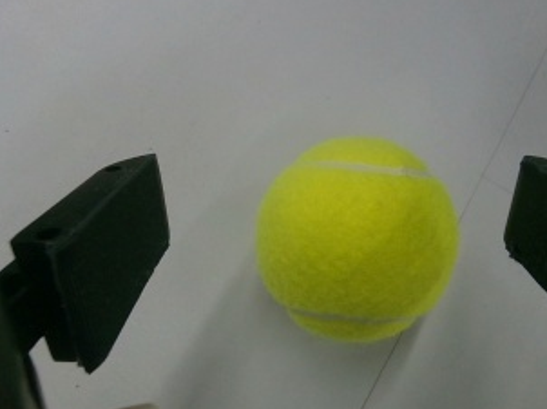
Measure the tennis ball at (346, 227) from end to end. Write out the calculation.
Actual size ≈ 5.7 cm
Opposite edges: (290, 167), (423, 311)
Apparent size = √((423 - 290)² + (311 - 167)²) = 196 px
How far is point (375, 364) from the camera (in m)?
0.151
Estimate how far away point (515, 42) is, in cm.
22.0
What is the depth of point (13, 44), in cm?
18.6
